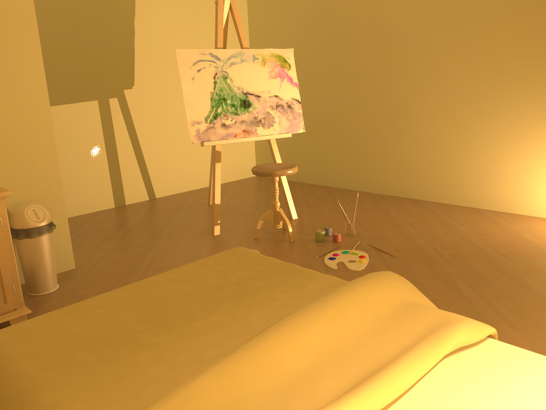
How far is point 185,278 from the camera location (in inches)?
72.7

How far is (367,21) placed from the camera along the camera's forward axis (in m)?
4.62

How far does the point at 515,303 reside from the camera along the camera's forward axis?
2.43m

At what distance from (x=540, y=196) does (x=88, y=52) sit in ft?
13.7

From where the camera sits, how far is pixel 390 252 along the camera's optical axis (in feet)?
10.6

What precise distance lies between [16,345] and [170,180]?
156 inches

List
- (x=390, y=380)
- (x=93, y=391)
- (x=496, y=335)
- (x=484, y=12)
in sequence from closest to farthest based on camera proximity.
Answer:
(x=390, y=380)
(x=93, y=391)
(x=496, y=335)
(x=484, y=12)

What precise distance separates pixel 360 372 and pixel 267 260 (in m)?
0.84

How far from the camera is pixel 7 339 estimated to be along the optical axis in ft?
4.74

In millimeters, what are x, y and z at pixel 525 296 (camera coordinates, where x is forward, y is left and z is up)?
(2502, -1336, -484)

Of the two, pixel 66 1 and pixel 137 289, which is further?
pixel 66 1

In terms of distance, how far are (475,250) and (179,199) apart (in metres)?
3.03

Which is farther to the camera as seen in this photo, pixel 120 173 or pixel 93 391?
pixel 120 173

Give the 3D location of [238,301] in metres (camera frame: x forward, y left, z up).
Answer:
(1.62, 0.12, -0.33)

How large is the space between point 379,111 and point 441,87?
669 mm

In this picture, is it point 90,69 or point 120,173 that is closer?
point 90,69

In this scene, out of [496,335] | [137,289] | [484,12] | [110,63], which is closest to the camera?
[496,335]

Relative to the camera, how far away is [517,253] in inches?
122

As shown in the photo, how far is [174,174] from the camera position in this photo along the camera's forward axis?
17.4ft

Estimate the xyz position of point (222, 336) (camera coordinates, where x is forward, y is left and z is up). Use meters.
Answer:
(1.40, 0.15, -0.39)

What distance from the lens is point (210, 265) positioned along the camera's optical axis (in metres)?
1.98

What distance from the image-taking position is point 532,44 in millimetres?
3654

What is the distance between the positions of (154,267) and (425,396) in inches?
90.8
